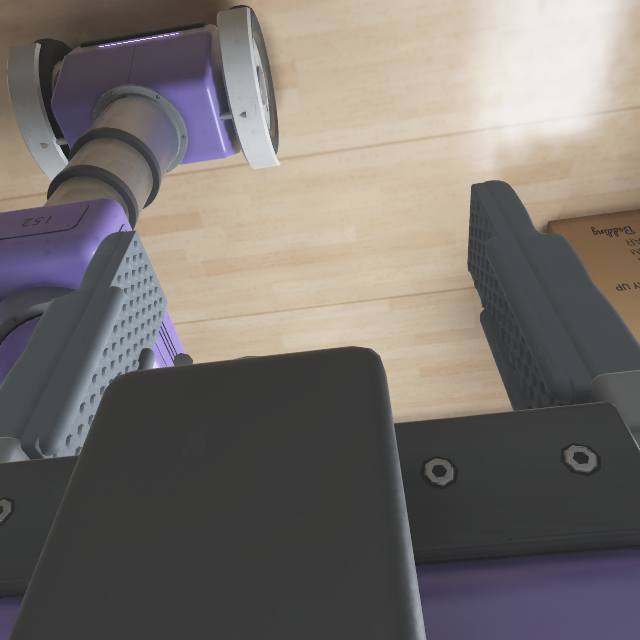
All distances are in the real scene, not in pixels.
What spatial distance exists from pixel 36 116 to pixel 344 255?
980mm

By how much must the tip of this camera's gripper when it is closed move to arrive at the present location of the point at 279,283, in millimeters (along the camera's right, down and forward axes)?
(-140, -108, 1699)

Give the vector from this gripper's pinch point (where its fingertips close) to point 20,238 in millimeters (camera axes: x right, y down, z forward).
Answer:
(-279, -55, 338)

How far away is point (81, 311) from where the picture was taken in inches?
4.84

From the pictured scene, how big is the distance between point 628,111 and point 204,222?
1294mm

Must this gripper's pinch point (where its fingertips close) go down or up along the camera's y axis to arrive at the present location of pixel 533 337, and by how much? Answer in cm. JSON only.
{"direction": "down", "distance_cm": 2.5}

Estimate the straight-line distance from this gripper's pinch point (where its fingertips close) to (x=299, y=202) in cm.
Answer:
153.6

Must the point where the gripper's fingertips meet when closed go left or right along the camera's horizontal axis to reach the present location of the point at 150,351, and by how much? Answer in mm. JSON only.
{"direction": "left", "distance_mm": 43}

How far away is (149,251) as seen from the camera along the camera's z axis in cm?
176.0

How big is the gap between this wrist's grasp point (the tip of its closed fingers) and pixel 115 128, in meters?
0.913

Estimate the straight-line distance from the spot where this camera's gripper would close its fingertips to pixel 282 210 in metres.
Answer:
1.551

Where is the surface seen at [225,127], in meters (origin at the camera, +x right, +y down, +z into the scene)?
(-0.211, -0.430, 1.170)

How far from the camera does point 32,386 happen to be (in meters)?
0.105

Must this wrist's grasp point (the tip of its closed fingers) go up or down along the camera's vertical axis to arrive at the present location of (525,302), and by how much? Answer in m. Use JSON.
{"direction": "down", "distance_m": 0.018}

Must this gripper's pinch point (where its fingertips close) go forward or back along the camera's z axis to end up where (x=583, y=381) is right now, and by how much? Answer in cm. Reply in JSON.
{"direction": "back", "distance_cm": 6.9}

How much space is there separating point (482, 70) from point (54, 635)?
159.9 centimetres

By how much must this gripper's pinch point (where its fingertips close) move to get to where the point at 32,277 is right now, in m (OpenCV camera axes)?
(-0.269, -0.019, 0.340)

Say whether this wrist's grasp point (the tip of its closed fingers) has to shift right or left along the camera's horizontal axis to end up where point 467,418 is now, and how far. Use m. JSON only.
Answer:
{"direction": "right", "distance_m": 0.025}

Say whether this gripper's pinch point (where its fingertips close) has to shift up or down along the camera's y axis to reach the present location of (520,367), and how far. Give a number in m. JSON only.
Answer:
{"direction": "down", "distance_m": 0.032}

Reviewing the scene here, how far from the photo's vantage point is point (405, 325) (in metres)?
1.995
